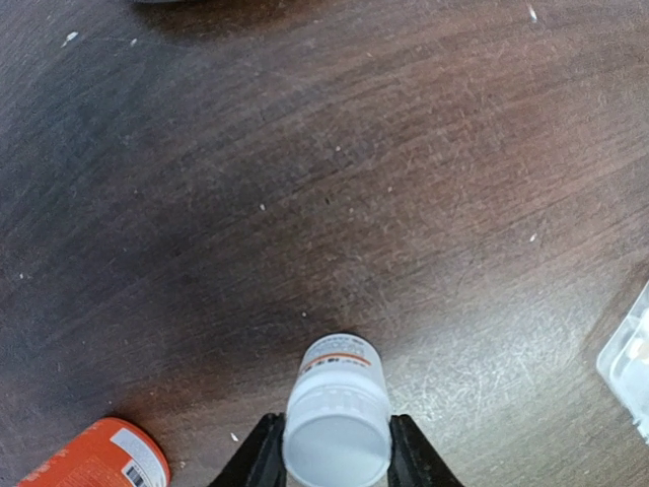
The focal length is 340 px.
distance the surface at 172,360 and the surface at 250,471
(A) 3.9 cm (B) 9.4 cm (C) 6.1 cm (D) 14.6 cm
B

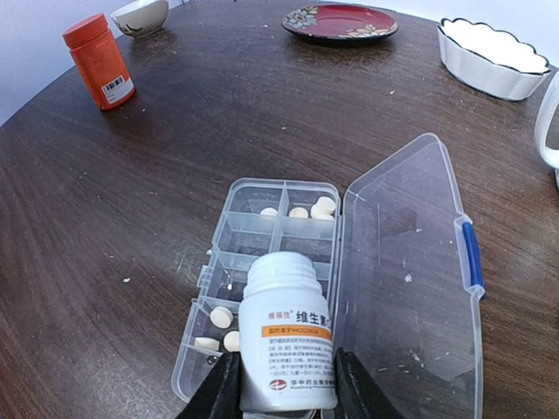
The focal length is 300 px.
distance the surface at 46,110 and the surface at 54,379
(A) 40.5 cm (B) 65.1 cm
A

